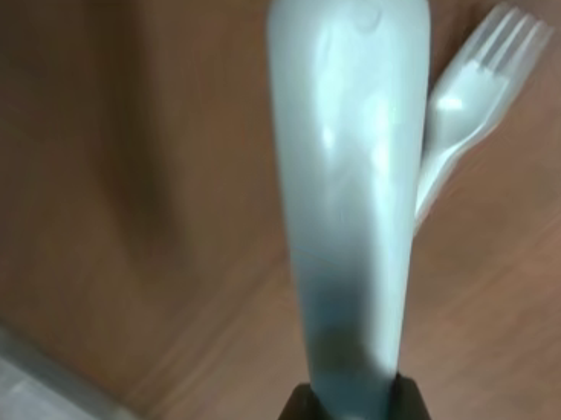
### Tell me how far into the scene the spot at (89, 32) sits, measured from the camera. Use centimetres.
23.6 centimetres

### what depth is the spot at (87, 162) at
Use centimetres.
26.7 centimetres

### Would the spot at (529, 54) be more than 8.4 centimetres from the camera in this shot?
yes

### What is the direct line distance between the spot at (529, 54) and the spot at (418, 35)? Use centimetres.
15.2 centimetres

